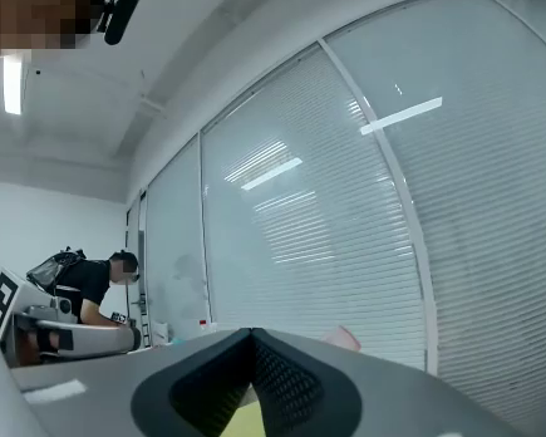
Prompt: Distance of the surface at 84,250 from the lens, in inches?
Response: The surface at 84,250 sits about 74.2in away.

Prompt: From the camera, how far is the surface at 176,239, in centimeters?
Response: About 142.2cm.

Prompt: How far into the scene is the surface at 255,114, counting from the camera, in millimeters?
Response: It's 1133mm away.

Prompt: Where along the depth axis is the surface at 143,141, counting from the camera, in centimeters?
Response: That's 248.1cm.

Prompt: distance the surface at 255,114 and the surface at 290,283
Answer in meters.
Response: ~1.014m

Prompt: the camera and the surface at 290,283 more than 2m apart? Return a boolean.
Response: false

